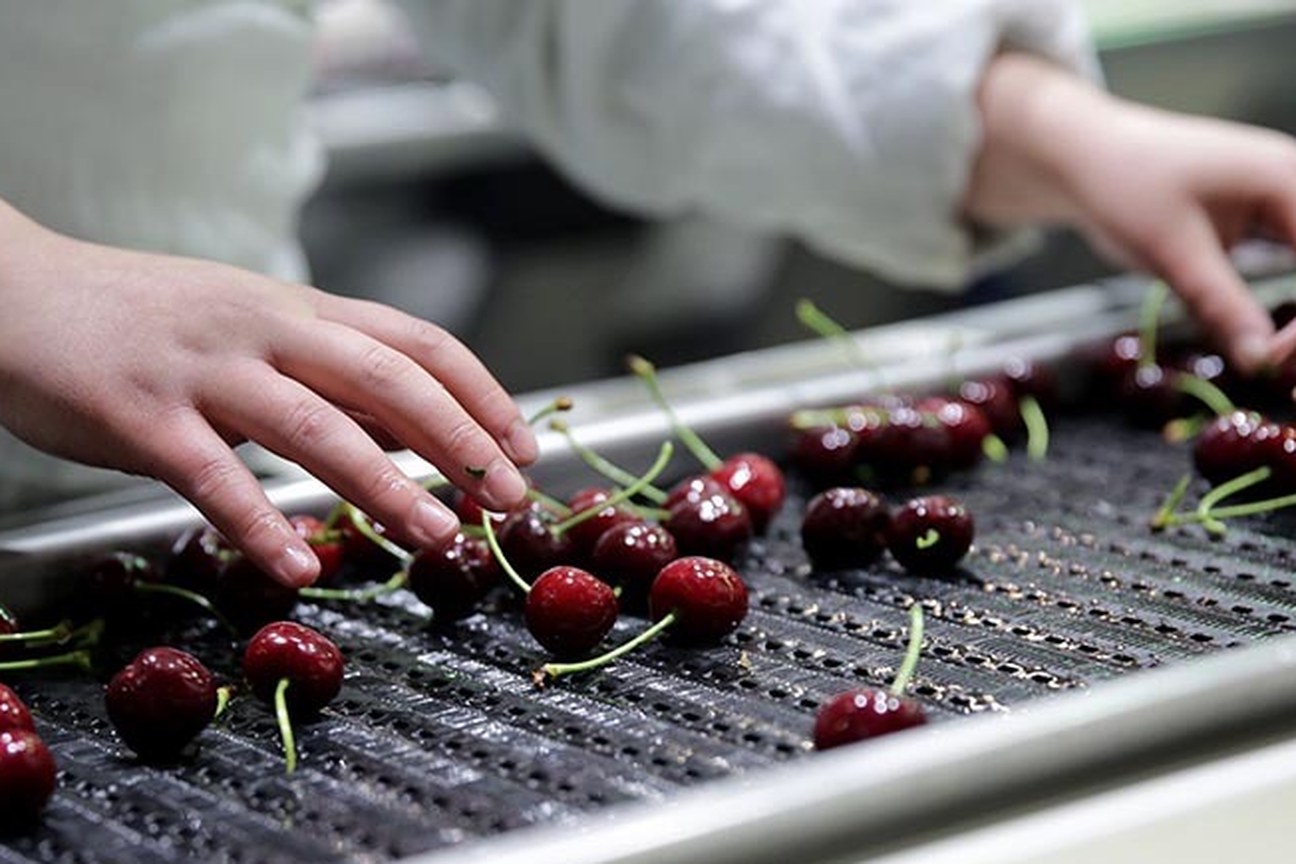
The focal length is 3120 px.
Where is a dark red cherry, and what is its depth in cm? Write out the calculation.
Pixel: (162, 702)
Edge pixels: (126, 743), (199, 660)
Apparent size = √((199 − 126)² + (743 − 660)²) = 111 px
Real size ≈ 2.9 cm
Distance from the camera = focal length × real size / apparent size = 3120 × 2.9 / 111 = 81.5 cm
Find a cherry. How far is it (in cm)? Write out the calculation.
Pixel: (293, 674)
Edge pixels: (289, 622), (297, 767)
Apparent size = √((297 − 289)² + (767 − 622)²) = 145 px
Real size ≈ 3.9 cm
Distance from the camera = focal length × real size / apparent size = 3120 × 3.9 / 145 = 83.9 cm
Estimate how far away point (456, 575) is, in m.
0.916
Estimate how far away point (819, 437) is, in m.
1.056
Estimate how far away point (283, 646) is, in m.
0.832
